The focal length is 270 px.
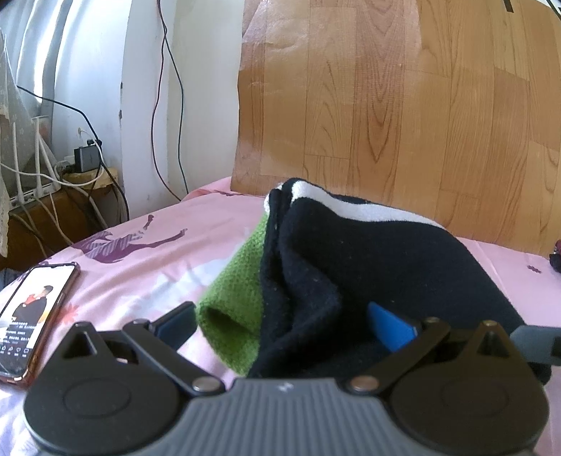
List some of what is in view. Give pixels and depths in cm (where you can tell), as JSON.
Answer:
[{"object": "wood-grain panel", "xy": [404, 102], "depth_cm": 40.4}, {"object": "phone", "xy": [31, 311]}, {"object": "pink bed sheet", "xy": [142, 267], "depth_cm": 25.1}, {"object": "dark navy garment", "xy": [379, 267]}]

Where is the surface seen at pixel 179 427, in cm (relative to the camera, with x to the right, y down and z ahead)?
(-2.1, 4.0, 4.1)

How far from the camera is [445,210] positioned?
17.19 inches

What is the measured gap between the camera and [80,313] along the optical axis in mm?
174

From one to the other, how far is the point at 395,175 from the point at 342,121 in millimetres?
137

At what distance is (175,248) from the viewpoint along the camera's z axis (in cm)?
29.5

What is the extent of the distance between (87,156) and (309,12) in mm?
526

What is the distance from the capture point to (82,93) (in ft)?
1.555

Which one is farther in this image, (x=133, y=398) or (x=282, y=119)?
(x=282, y=119)

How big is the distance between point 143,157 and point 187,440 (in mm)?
621

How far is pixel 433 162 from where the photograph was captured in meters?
0.420

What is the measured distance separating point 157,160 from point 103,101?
0.663 feet

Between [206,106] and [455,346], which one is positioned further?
[206,106]

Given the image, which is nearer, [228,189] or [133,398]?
[133,398]

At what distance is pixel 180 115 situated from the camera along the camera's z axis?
1.877 ft

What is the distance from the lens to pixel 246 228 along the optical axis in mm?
370

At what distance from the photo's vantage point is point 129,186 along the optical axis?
52.2cm

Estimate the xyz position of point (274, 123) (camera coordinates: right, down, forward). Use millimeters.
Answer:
(-11, -204, 502)
